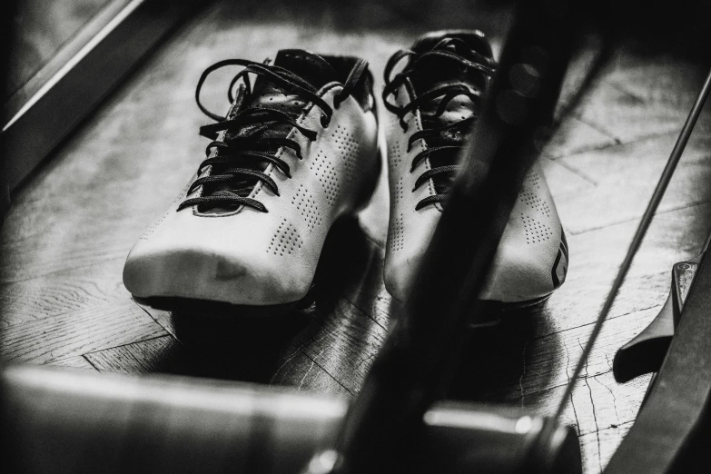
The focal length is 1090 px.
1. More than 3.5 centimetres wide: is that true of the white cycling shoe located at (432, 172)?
yes
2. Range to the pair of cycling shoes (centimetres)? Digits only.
61.6
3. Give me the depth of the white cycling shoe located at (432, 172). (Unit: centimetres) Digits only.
59.3
